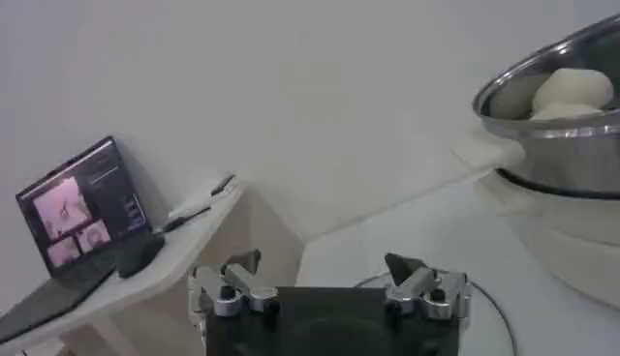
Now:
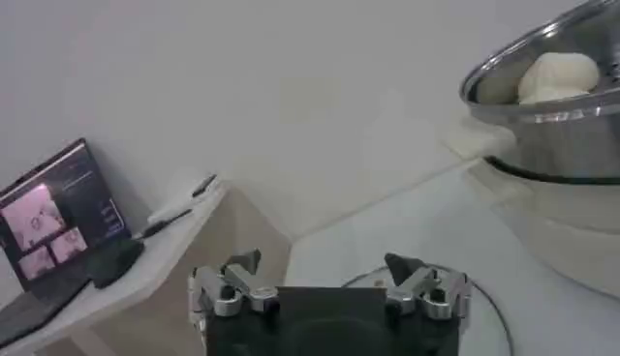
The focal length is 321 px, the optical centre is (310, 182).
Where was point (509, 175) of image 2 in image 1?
[518, 187]
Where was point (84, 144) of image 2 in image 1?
[112, 141]
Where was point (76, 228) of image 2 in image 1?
[100, 221]
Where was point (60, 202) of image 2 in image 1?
[87, 195]
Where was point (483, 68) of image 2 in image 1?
[497, 82]
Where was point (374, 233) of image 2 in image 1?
[385, 238]
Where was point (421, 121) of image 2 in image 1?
[436, 130]
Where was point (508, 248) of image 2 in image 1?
[517, 257]
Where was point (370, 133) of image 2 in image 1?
[385, 140]
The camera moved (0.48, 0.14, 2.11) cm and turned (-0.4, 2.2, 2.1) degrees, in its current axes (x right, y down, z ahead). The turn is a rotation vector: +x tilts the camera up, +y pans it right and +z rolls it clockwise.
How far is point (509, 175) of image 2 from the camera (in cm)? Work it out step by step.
Same point in image 1: (518, 187)
Lens distortion: small
With the camera's turn undone = (518, 187) rotated by (0.4, -2.2, -2.1) degrees = (501, 177)
Disparity in x = 501 - 509 = -8 px, too small to triangulate
Depth ≈ 31.3 cm
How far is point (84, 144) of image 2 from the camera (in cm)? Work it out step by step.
Same point in image 1: (112, 141)
Lens distortion: small
With the camera's turn undone = (112, 141) rotated by (0.4, -2.2, -2.1) degrees = (93, 145)
Disparity in x = 93 - 84 = 9 px, too small to triangulate
Depth ≈ 71.8 cm
